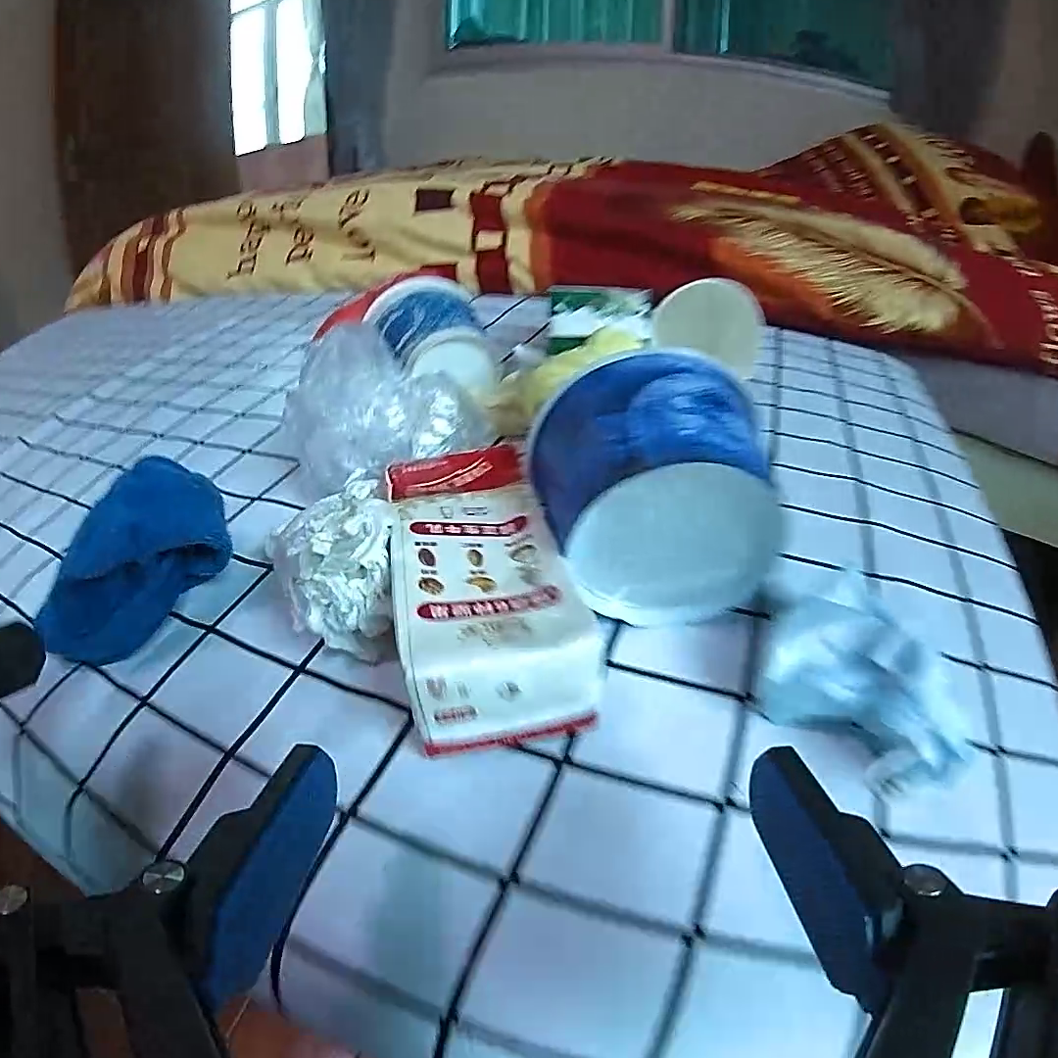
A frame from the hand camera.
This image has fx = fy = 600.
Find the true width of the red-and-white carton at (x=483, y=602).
~4.9 cm
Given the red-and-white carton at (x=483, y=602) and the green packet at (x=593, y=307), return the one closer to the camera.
The red-and-white carton
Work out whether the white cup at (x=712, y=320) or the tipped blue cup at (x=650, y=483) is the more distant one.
The white cup
